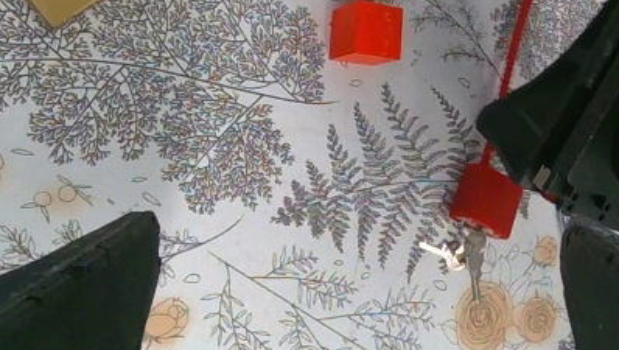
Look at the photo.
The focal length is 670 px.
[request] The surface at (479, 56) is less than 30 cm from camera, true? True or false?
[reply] False.
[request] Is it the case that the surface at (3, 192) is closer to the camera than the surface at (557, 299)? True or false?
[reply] True.
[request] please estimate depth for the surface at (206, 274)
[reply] The depth is 29.9 cm.
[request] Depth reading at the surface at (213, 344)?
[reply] Approximately 30.3 cm.
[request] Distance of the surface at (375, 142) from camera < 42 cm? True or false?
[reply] True.
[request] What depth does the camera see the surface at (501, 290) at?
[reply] 37.1 cm or so.
